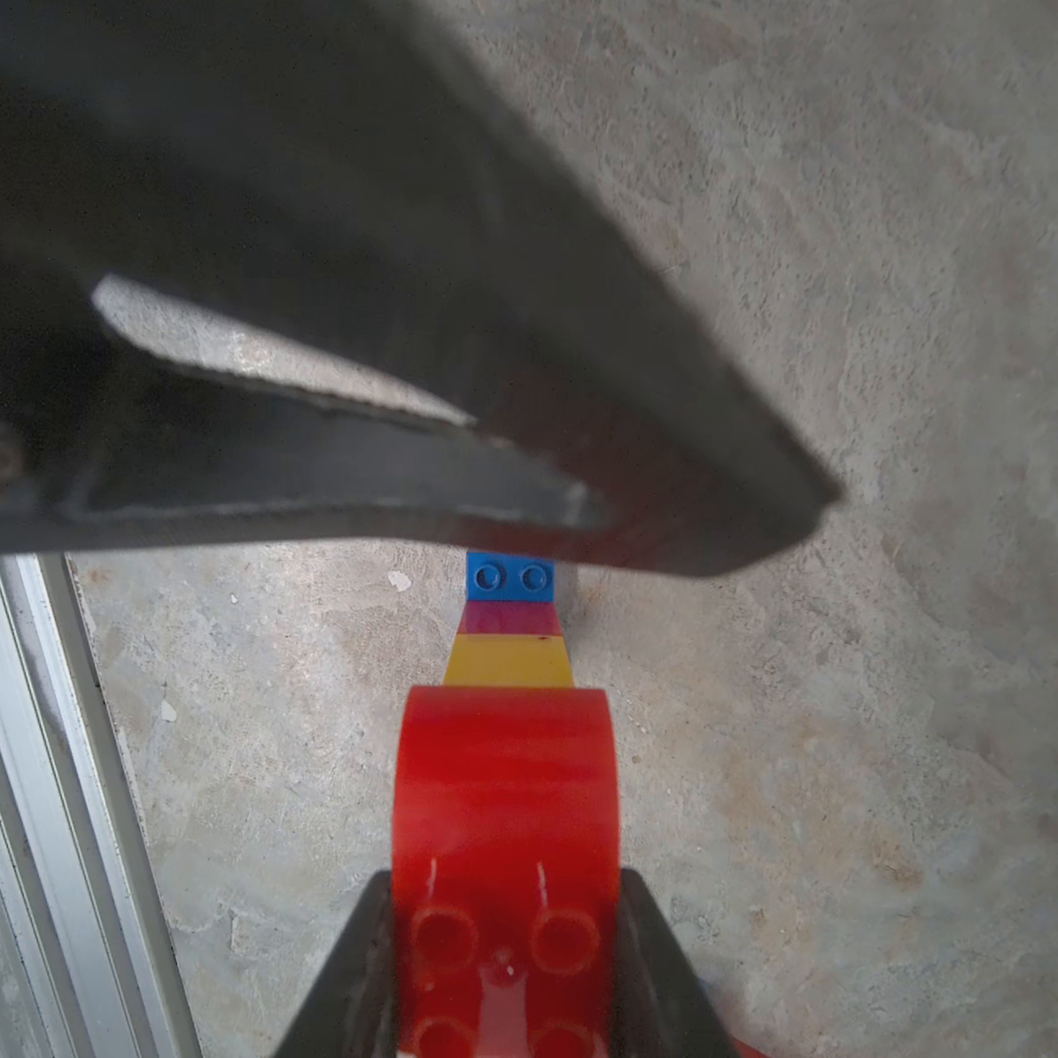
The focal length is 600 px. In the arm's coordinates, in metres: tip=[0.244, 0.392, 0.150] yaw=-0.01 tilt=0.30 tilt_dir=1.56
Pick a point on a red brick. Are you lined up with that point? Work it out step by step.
Red brick: at (506, 787)
Going straight down, the gripper lands at: (505, 897)
Error right in the picture ≈ 0.000 m
Error up in the picture ≈ 0.022 m
Picture right, in the arm's axes = (cos(yaw), sin(yaw)) = (cos(-0.01), sin(-0.01)) = (1.000, -0.010)
Picture up, in the arm's axes = (-sin(yaw), cos(yaw)) = (0.010, 1.000)
Move = error right × picture right + error up × picture up = 0.000 × (1.000, -0.010) + 0.022 × (0.010, 1.000) = (0.000, 0.022) m
New position = tip + move = (0.244, 0.392) + (0.000, 0.022) = (0.244, 0.414) m
Length of the move = √(0.000² + 0.022²) = 0.022 m
Lined up (within 0.02 m)? 0.022 ≥ 0.02, so no
